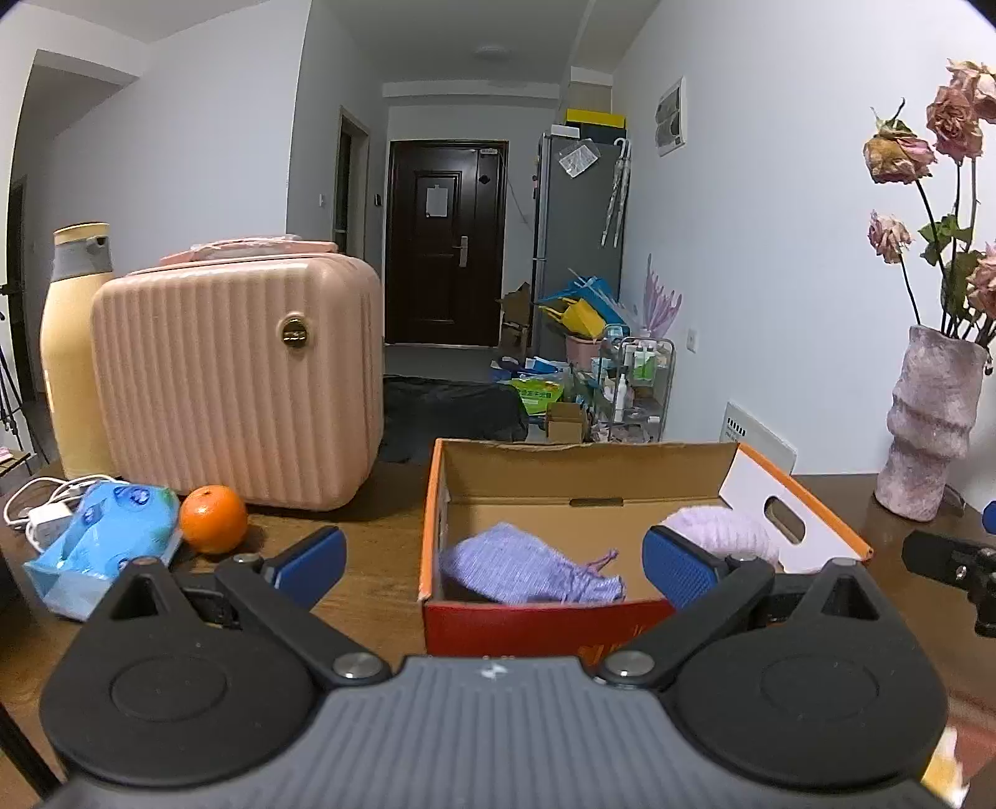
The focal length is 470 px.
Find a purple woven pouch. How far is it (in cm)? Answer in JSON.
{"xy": [503, 563], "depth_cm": 31.2}
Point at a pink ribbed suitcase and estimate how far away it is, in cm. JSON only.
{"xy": [240, 372], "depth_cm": 35.7}
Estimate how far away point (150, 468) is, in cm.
38.5
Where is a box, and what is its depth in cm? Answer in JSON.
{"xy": [565, 417], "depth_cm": 221.8}
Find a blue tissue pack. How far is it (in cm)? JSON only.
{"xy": [119, 523], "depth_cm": 26.7}
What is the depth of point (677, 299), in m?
1.915
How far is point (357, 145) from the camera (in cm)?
343.8
